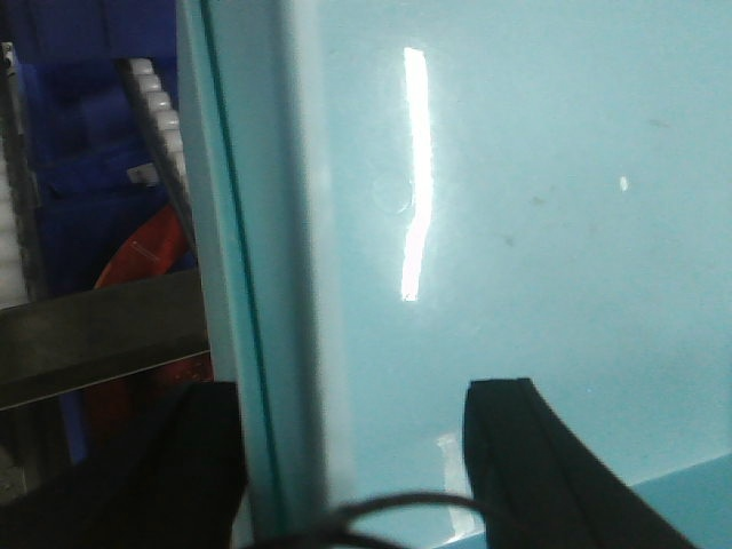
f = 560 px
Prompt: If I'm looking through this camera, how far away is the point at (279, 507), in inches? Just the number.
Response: 4

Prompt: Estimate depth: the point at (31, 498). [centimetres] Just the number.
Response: 7

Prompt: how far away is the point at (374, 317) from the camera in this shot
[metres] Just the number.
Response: 0.17

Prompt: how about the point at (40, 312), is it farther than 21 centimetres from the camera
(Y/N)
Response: Y

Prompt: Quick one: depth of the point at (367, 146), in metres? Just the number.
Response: 0.16

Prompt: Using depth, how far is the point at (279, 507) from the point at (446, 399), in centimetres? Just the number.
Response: 10

